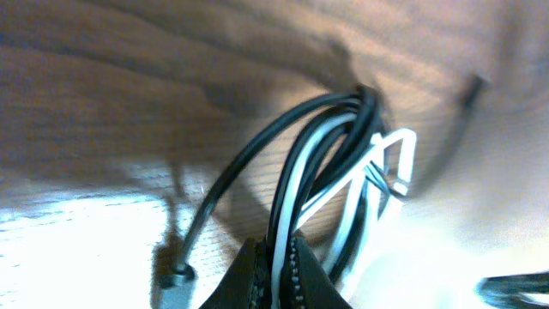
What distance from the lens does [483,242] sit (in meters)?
0.375

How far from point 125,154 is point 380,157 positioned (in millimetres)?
136

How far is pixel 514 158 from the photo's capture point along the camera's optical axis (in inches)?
12.71

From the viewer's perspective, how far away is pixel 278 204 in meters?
0.091

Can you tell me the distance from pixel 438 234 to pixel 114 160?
11.51 inches

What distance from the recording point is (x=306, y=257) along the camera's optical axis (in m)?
0.076

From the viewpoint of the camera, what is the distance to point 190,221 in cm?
11.7

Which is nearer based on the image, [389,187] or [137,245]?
[137,245]

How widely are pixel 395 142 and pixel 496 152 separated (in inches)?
7.23

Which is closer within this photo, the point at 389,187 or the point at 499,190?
the point at 389,187

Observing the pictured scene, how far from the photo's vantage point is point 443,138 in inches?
8.33

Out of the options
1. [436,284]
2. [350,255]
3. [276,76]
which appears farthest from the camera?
[436,284]

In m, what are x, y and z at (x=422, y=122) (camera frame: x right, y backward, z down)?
(0.099, -0.187, -0.022)

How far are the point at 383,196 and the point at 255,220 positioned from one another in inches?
3.75

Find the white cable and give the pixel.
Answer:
[291, 190]

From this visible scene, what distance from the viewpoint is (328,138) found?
9.9cm

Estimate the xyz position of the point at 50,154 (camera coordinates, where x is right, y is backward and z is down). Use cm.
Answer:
(-6.8, -8.3, 0.0)

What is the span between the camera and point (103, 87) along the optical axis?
0.276 feet

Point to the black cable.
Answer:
(225, 176)
